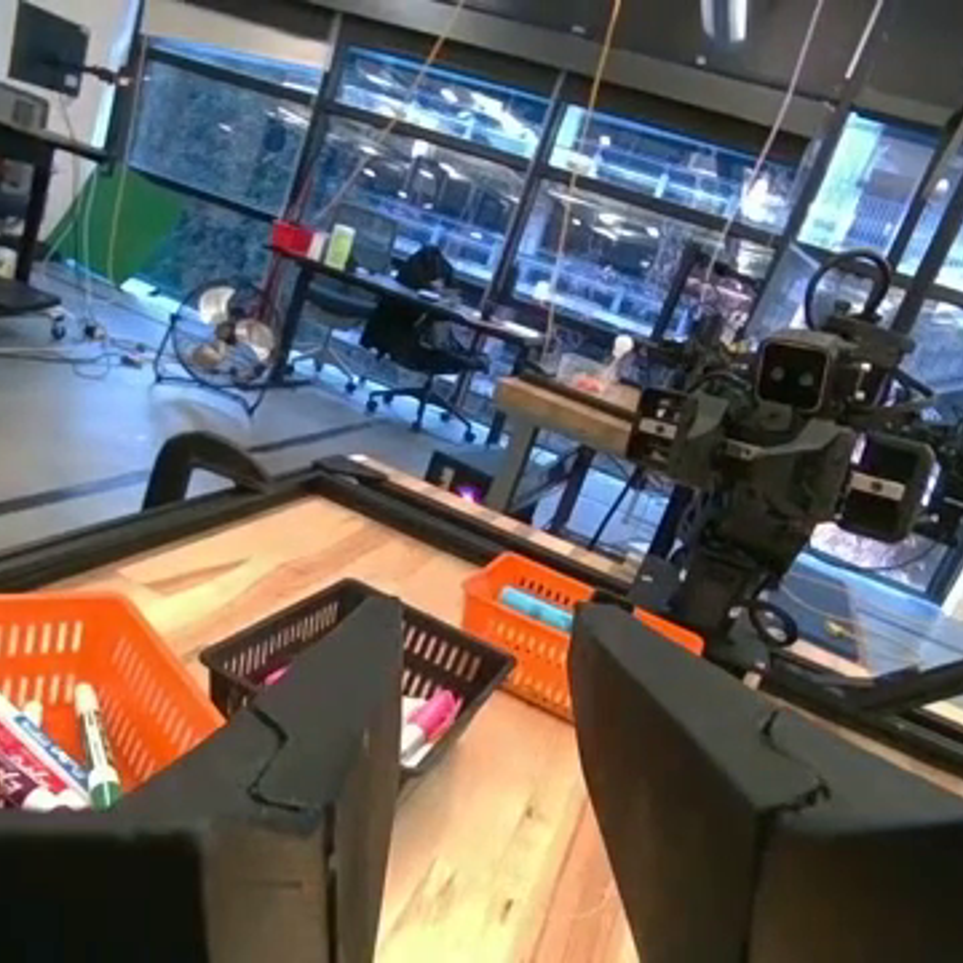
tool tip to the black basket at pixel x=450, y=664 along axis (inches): 13.1
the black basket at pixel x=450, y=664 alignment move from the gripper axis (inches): 0.4 to the right; 8.1 down
